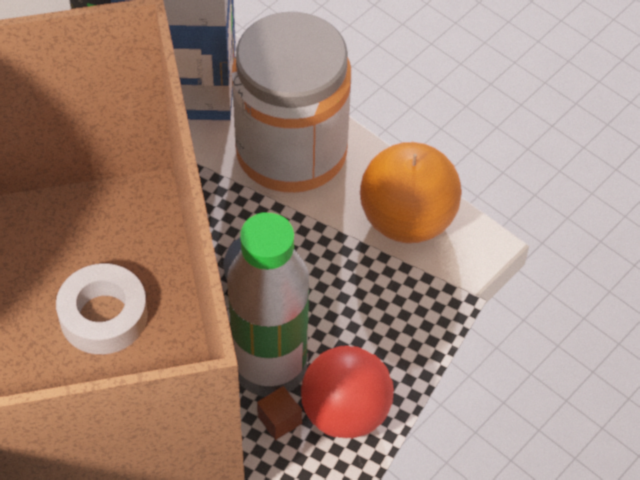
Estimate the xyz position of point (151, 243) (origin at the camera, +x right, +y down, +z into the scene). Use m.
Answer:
(-0.114, 0.002, 1.005)

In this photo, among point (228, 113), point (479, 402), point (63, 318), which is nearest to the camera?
point (63, 318)

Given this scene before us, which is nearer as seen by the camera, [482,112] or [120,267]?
[120,267]

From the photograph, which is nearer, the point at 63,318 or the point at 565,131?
the point at 63,318

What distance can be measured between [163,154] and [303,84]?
0.424 feet

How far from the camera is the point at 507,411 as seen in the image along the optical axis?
1944mm

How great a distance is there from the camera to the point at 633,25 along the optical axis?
91.37 inches

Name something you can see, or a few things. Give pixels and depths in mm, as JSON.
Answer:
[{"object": "block", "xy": [279, 413], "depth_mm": 917}, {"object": "ball", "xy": [347, 392], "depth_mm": 888}]

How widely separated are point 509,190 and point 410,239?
1.177 meters

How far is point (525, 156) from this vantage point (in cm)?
217.6

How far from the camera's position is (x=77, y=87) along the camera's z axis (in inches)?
37.38

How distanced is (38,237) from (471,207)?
0.975ft

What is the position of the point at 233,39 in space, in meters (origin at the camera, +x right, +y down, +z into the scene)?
(-0.063, -0.145, 1.079)

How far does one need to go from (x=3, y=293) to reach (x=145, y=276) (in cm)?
9.4

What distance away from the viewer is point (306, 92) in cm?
94.8

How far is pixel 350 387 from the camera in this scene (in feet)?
2.915

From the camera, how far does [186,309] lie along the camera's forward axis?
38.45 inches

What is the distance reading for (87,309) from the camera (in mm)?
975
